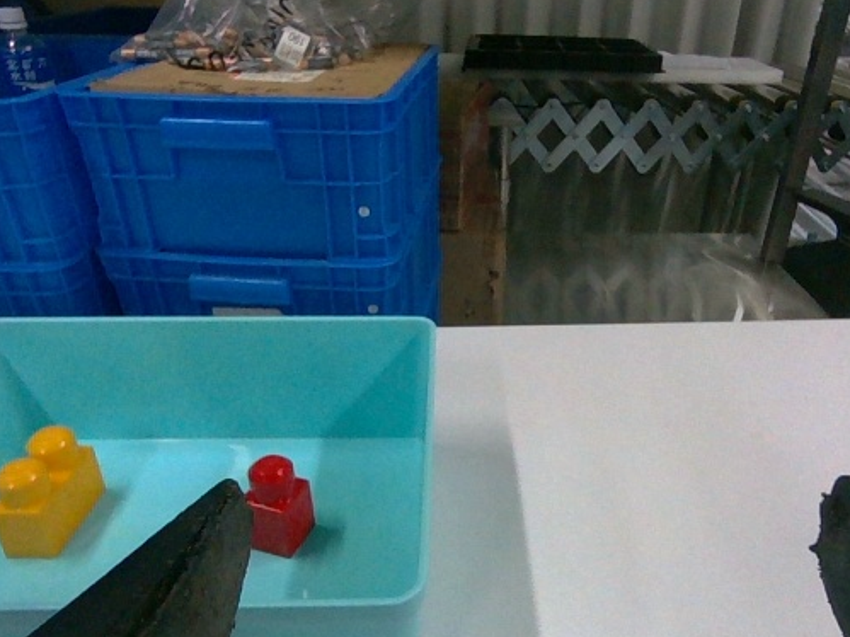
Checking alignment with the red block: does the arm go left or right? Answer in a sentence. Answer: For alignment with the red block, the direction of travel is left.
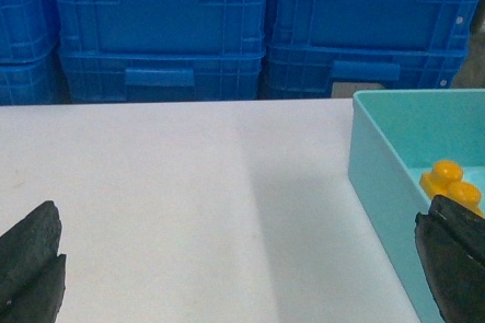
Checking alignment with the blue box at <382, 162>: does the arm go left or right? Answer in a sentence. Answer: For alignment with the blue box at <382, 162>, the direction of travel is right.
